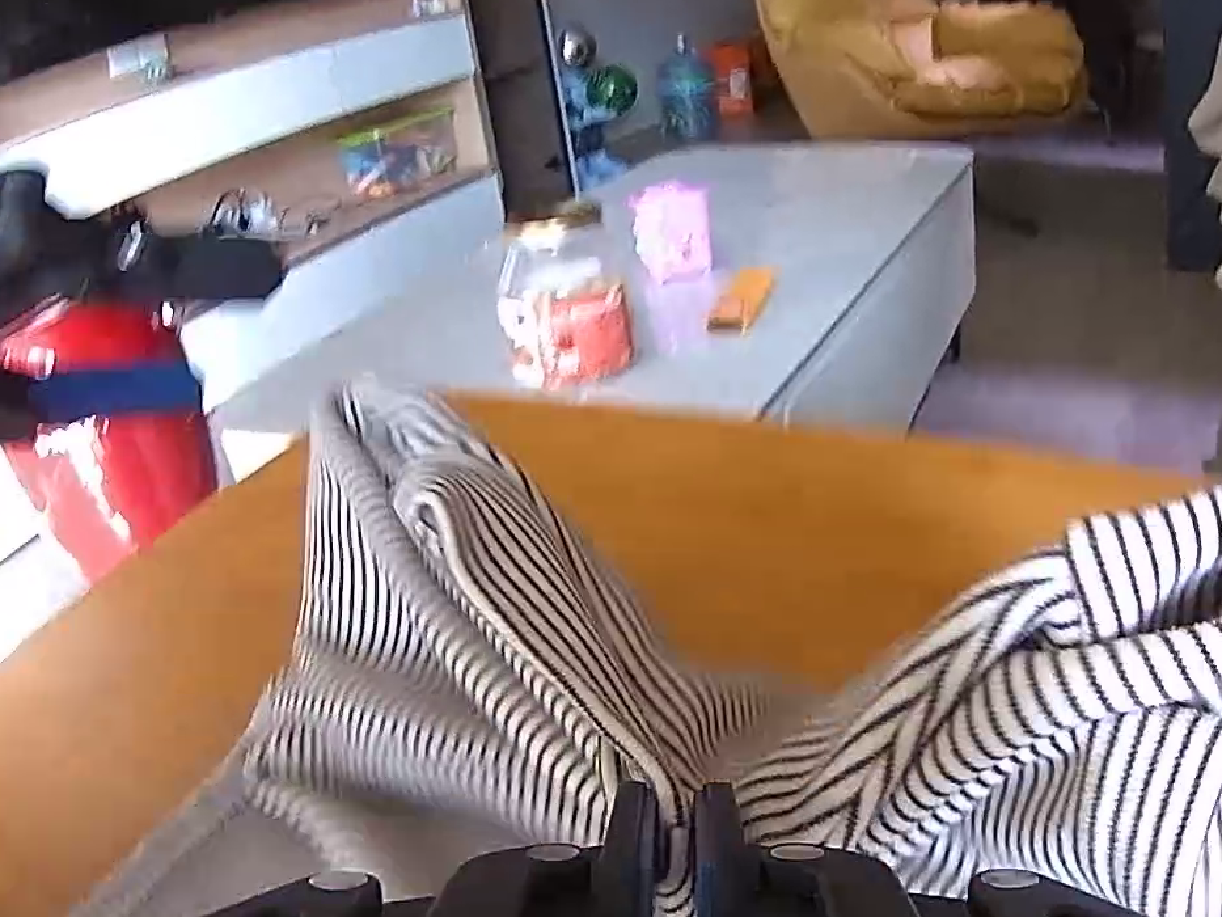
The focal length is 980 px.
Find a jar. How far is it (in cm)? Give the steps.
Location: (565, 317)
Edge pixels: (498, 304), (625, 286)
Span in pixels = √((625 - 498)² + (304 - 286)²) = 128 px
Actual span ≈ 10.9 cm
Depth = focal length × actual span / span in pixels = 980 × 10.9 / 128 = 83.5 cm
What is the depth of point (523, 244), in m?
0.78
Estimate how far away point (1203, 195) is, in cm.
189.2
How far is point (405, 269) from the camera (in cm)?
256.4
